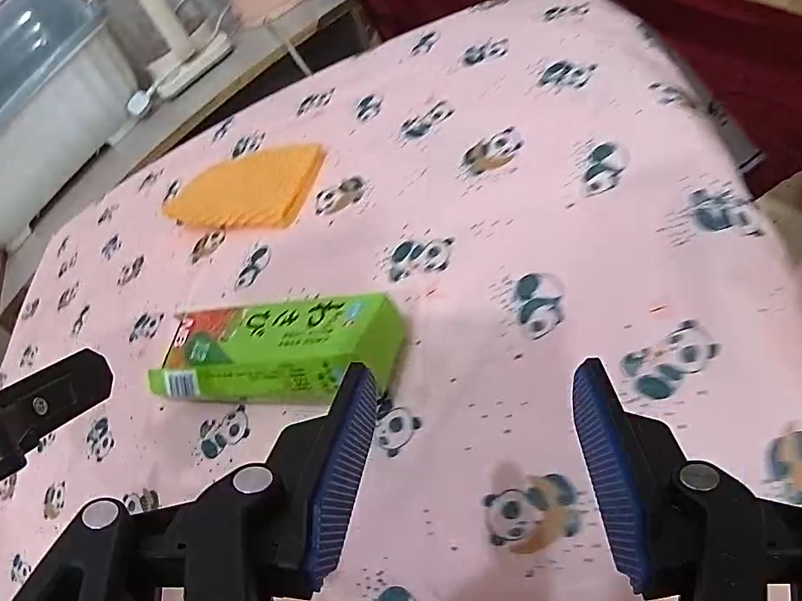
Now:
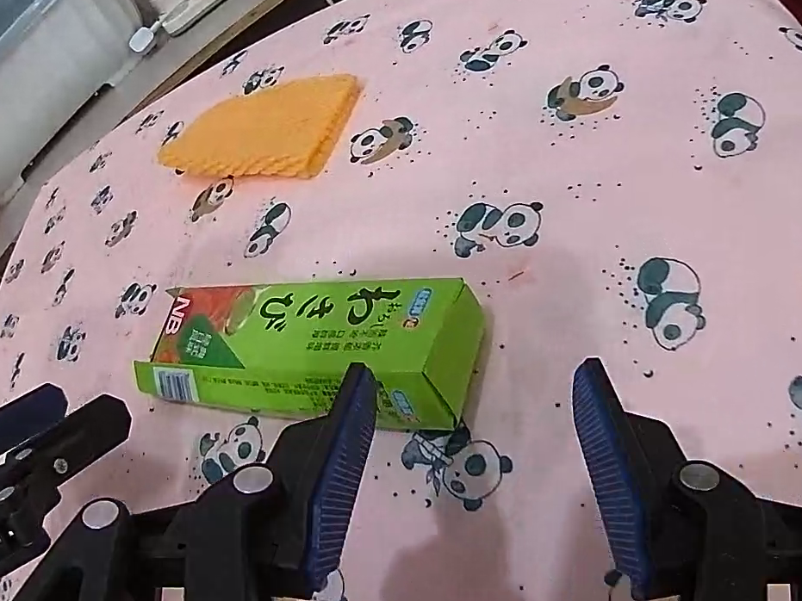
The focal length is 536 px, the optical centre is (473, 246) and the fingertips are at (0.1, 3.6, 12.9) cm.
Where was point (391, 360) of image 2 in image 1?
[332, 347]
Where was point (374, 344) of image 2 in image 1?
[323, 339]
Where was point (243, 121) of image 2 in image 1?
[232, 182]
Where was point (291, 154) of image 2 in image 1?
[270, 208]
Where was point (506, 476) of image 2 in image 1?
[416, 431]
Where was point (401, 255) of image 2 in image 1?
[349, 281]
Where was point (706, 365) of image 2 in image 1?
[561, 348]
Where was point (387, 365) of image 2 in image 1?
[328, 350]
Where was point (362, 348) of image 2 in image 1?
[315, 342]
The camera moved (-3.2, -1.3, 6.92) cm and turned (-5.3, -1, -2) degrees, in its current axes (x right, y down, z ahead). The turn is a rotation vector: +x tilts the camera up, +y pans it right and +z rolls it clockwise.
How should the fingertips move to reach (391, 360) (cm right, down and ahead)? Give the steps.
Match in image 1: (332, 347)
Lens distortion: small
Corrected for the turn = (332, 347) rotated by (5.3, 1, 2) degrees = (341, 291)
Shift in y = 291 - 360 = -69 px
Pixels from centre = 291 - 246 = 45 px
Depth = (focal length * move down - pixels from centre * move ahead) / shift = (536 * (-1.3) - 45 * 6.92) / (-69) = (-696.8 - 311.4) / (-69) = -1008.2 / (-69) = 14.6 cm
Right of the camera = (x - centre x) * depth / focal length = (391 - 473) * 14.6 / 536 = -2.2 cm
Down from the camera = (y - centre y) * depth / focal length = (360 - 246) * 14.6 / 536 = 3.1 cm
Offset = (right, down, depth) - fingertips = (-2.2, 3.1, 14.6) - (0.1, 3.6, 12.9) = (-2.3, -0.5, 1.7) cm
Between the fingers? no
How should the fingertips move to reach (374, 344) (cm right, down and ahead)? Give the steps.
Match in image 1: (323, 339)
Lens distortion: small
Corrected for the turn = (323, 339) rotated by (5.3, 1, 2) degrees = (332, 283)
Shift in y = 283 - 344 = -61 px
Pixels from centre = 283 - 246 = 37 px
Depth = (focal length * move down - pixels from centre * move ahead) / shift = (536 * (-1.3) - 37 * 6.92) / (-61) = (-696.8 - 256.04) / (-61) = -952.84 / (-61) = 15.6 cm
Right of the camera = (x - centre x) * depth / focal length = (374 - 473) * 15.6 / 536 = -2.9 cm
Down from the camera = (y - centre y) * depth / focal length = (344 - 246) * 15.6 / 536 = 2.9 cm
Offset = (right, down, depth) - fingertips = (-2.9, 2.9, 15.6) - (0.1, 3.6, 12.9) = (-3.0, -0.7, 2.7) cm
Between the fingers? no
